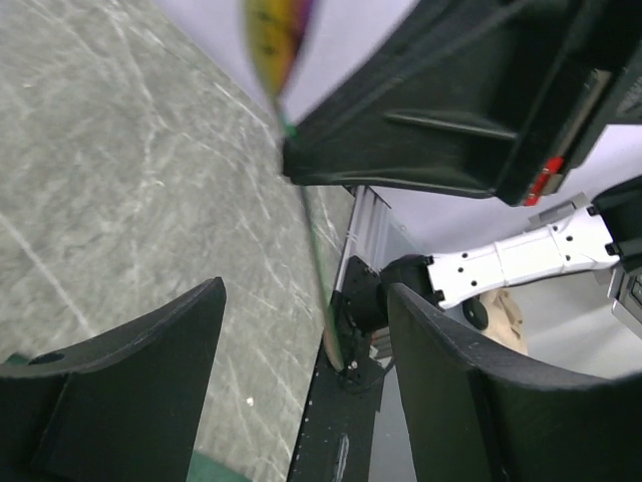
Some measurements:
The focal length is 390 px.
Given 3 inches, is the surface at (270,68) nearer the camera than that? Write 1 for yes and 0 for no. 0
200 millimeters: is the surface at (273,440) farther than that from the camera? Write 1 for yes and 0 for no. 1
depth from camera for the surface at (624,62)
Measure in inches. Approximately 4.7 inches.
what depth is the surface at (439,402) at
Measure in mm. Its depth is about 84 millimeters.
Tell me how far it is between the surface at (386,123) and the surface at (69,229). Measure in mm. Straight line: 347 millimeters.
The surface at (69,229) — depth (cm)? Estimated at 36.1 centimeters.
